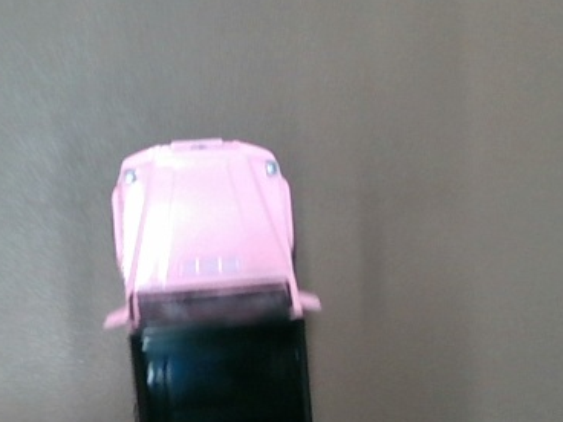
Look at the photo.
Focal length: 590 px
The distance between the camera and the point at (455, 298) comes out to 0.19 m.
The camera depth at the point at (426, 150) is 0.20 m.
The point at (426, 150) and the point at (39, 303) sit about 0.13 m from each other.
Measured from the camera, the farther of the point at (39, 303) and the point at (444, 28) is the point at (444, 28).
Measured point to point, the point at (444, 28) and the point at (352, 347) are 0.11 m apart.
